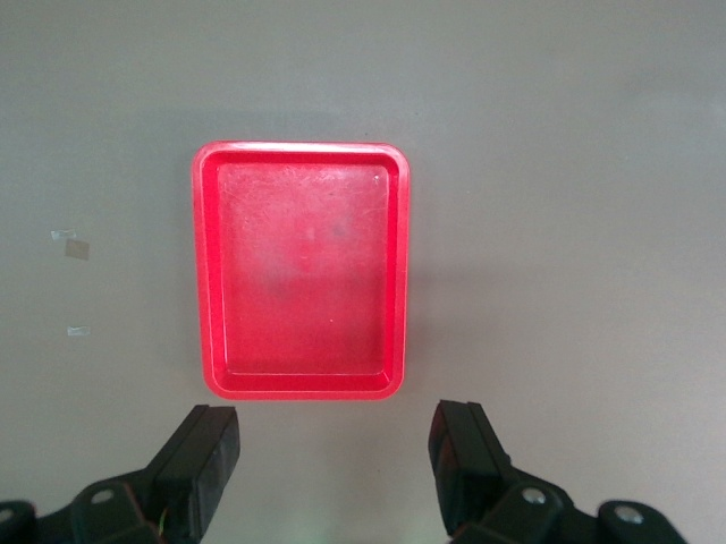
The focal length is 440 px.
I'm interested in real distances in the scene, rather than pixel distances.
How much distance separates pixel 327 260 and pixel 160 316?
0.783 ft

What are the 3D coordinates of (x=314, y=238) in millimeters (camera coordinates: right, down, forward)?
(-67, -46, 574)

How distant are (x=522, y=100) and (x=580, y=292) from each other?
268 millimetres

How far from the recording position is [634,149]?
1.849 ft

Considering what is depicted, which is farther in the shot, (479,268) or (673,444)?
(673,444)

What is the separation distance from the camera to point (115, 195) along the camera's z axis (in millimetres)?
558

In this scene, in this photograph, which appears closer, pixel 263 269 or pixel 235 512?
pixel 263 269

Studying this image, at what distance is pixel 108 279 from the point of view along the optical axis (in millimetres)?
578

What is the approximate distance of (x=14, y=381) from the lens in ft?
1.967

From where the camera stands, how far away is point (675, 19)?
21.09 inches

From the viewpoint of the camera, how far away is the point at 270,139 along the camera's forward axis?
55.0 centimetres

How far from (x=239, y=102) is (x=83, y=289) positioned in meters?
0.323

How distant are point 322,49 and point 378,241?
246mm

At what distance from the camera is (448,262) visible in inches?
23.06

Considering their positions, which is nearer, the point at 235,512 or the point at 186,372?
the point at 186,372

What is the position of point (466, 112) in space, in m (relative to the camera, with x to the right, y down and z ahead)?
(0.127, -0.203, 0.550)

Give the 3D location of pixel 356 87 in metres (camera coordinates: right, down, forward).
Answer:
(-0.011, -0.230, 0.541)

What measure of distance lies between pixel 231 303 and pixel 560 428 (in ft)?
1.651

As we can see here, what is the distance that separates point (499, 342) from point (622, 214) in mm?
235

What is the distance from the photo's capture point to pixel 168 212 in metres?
0.564

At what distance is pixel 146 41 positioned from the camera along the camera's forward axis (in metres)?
0.525
